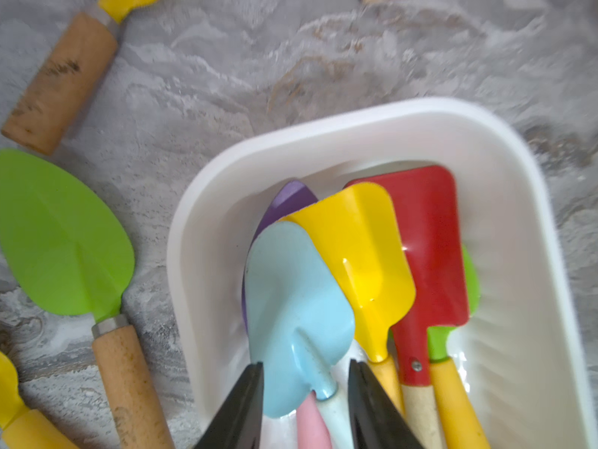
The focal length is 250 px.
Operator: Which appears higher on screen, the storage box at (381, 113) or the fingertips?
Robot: the storage box at (381, 113)
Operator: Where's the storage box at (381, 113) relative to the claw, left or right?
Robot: right
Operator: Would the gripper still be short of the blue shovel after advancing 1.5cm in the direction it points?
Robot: yes
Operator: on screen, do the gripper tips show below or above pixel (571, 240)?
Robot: below
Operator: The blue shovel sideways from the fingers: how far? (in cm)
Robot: left: 0.5cm
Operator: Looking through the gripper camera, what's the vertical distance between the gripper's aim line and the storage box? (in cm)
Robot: up: 8.1cm
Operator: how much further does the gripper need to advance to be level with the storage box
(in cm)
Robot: 4.8cm
